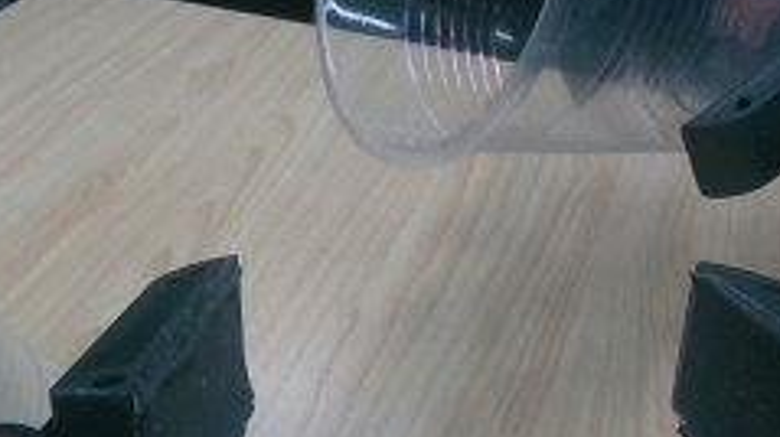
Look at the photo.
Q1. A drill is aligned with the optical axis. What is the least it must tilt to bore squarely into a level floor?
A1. roughly 50°

